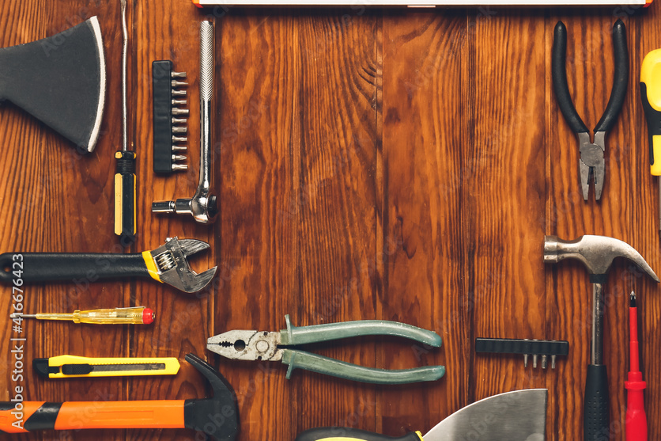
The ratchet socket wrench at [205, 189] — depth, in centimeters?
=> ~70.1 cm
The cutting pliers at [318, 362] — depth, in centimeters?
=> ~68.4 cm
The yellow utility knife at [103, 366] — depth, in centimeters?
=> ~70.6 cm
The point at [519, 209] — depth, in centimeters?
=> ~71.1 cm
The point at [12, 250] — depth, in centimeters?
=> ~72.1 cm
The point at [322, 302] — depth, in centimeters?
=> ~71.3 cm
